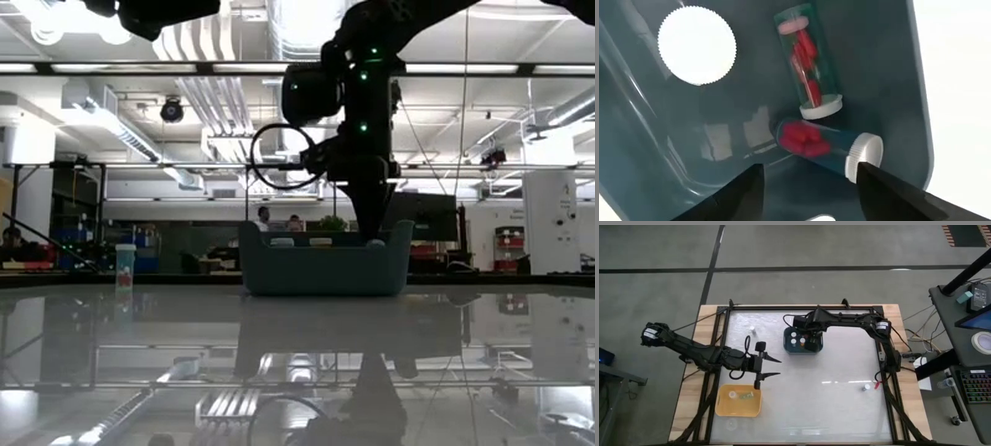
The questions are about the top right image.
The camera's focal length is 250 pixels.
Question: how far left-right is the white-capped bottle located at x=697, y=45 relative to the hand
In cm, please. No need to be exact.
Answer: The lateral move that lines the hand up with the white-capped bottle located at x=697, y=45 is 4 centimetres to the left.

